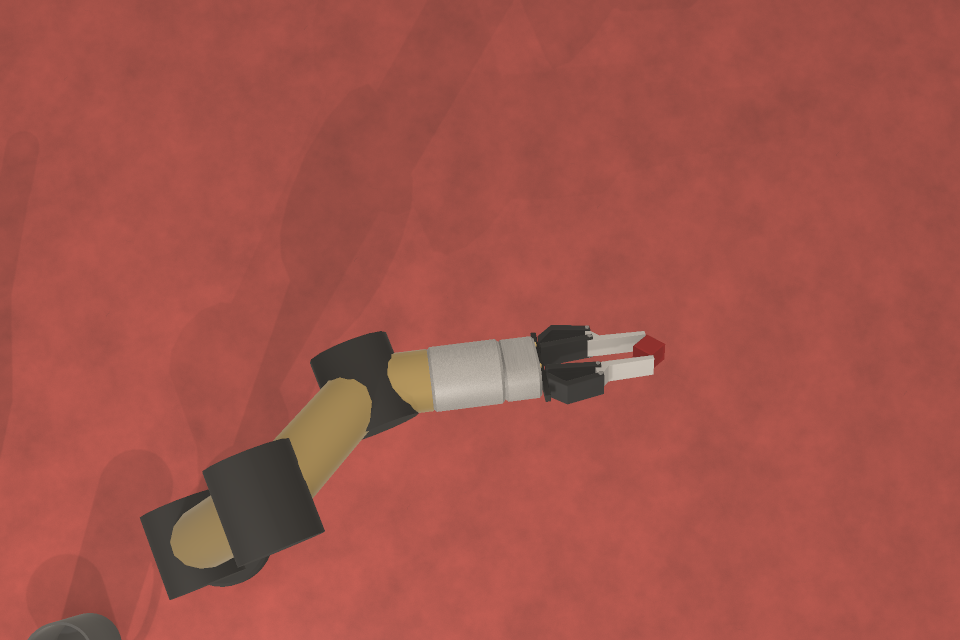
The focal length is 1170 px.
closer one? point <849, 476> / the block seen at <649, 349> The block seen at <649, 349>.
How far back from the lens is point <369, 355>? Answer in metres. 1.19 m.
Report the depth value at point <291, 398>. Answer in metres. 1.47 m.
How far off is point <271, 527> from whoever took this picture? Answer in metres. 1.04 m.
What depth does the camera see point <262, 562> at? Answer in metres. 1.41 m.
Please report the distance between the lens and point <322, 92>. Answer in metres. 1.54 m.
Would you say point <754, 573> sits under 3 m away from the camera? Yes.
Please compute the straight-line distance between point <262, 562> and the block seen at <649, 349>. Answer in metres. 0.54 m.
